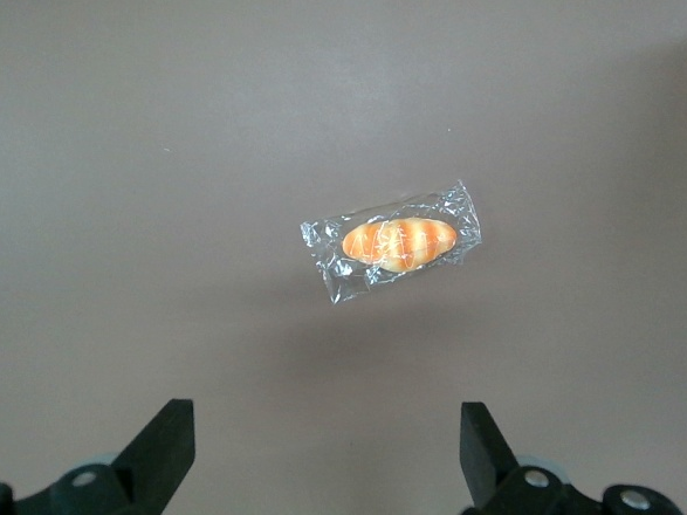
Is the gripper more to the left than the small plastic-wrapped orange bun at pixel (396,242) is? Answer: yes
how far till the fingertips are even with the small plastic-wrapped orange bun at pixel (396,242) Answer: 354 millimetres.
